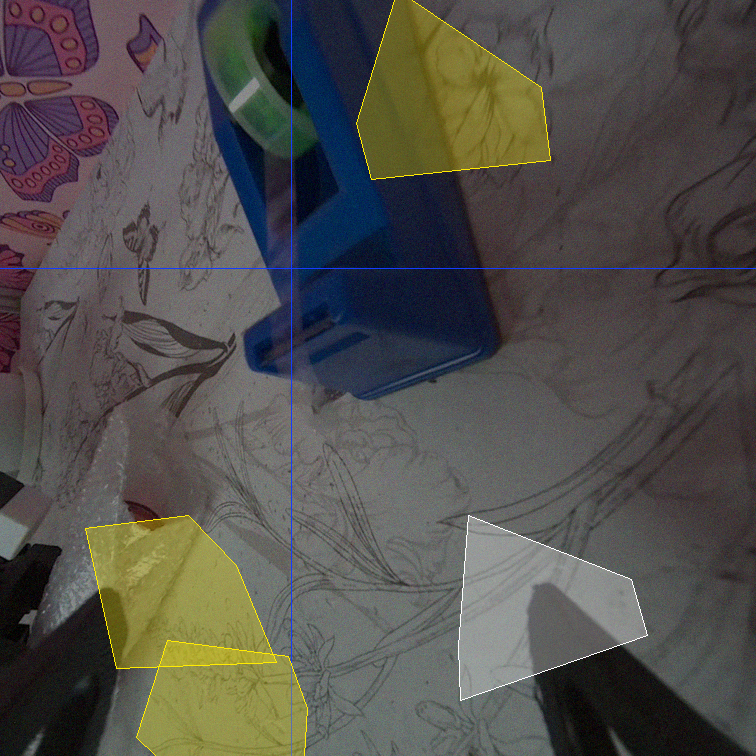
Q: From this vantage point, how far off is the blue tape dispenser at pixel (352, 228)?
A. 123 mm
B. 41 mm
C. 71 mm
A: A
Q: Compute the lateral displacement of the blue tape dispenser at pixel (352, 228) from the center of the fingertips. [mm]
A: right: 7 mm
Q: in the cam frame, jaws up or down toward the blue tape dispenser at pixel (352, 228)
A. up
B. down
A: A
